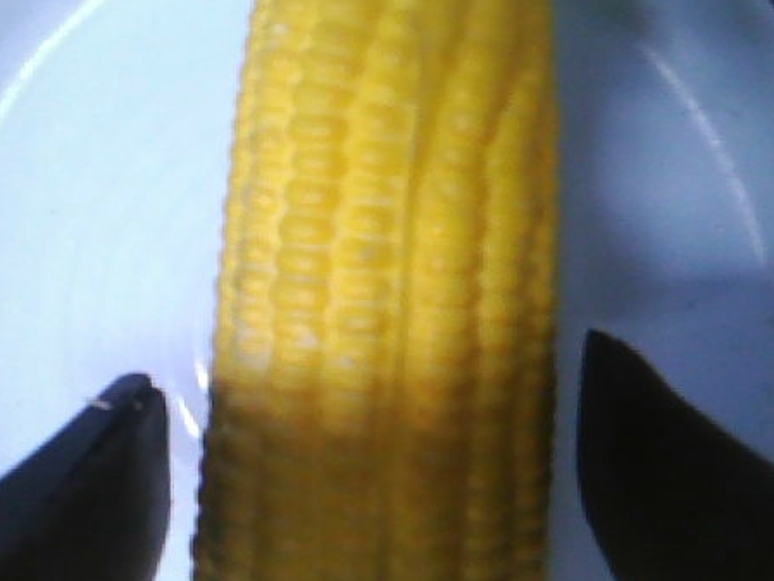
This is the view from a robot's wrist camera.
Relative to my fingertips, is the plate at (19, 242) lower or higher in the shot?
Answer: In the shot, the plate at (19, 242) appears higher than the fingertips.
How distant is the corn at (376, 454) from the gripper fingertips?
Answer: The gap between the jaw tips and the corn at (376, 454) is about 2 cm.
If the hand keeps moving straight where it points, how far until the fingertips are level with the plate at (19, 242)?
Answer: Counting only the direction the gripper points, the plate at (19, 242) is ahead of the jaw tips by 6 cm.
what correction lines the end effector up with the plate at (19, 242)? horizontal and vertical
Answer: To line the gripper up with the plate at (19, 242), it should move 7 cm left and 0 cm up.
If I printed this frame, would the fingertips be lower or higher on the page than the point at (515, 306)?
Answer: The fingertips are lower in the frame.
